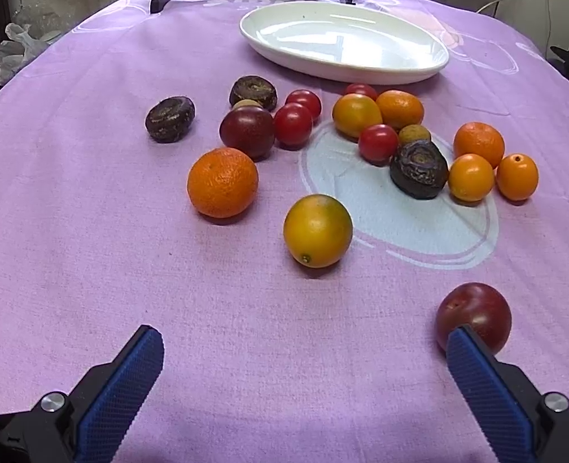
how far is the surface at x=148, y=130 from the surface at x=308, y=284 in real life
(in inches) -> Close to 7.1 in.
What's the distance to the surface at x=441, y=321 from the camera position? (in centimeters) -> That's 15.5 cm.
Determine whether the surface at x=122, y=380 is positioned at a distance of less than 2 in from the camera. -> no
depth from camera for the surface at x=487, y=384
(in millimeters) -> 76 mm or so.
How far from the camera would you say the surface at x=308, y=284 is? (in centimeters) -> Depth: 18.8 cm.
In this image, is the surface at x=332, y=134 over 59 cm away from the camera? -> no
